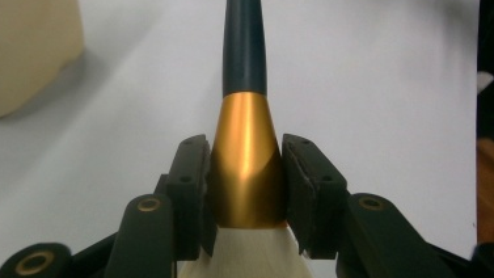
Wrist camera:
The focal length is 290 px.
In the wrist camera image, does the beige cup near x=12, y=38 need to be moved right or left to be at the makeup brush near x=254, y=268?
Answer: Right
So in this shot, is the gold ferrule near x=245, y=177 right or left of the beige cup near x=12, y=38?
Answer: Right
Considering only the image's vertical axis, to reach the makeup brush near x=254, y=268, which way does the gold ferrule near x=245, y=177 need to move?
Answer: Down
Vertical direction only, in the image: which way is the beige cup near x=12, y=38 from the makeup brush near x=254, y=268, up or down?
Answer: Up
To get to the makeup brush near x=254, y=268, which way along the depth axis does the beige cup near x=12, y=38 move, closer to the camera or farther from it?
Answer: Closer
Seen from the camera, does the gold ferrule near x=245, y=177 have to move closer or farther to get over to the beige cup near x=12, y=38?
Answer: Farther
